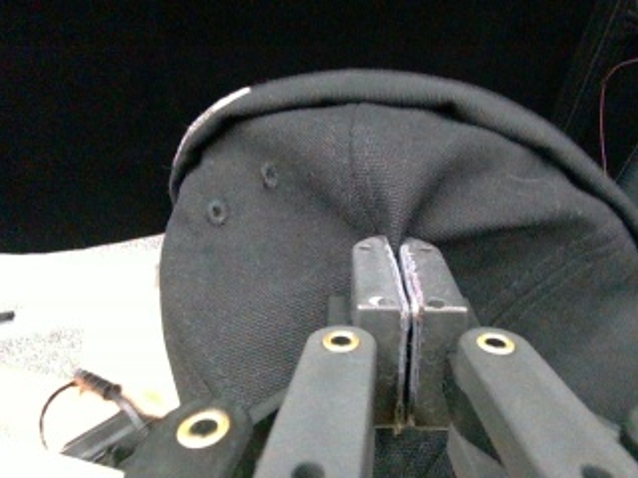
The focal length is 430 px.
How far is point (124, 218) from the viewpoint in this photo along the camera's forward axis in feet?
4.091

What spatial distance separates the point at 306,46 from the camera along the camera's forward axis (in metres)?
1.054

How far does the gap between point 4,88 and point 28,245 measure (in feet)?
1.507

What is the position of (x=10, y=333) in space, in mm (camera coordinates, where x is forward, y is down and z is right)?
(1210, 253, -821)

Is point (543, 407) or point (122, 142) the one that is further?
point (122, 142)

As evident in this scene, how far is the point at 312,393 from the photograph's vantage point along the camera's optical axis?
0.197ft

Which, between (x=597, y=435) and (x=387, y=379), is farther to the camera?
(x=387, y=379)

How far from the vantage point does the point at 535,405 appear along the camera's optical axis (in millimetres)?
55

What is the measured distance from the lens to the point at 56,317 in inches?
48.90

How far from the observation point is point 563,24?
1.203 m

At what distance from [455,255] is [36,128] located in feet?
3.775

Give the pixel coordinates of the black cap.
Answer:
(308, 168)

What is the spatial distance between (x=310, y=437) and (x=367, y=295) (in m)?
0.035

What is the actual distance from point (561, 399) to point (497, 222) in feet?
0.235

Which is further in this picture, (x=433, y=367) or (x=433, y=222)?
(x=433, y=222)

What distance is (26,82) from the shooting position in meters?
0.953

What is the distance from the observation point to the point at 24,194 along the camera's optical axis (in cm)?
112.4

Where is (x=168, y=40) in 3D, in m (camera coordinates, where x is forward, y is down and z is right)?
(0.961, -0.432, -0.325)
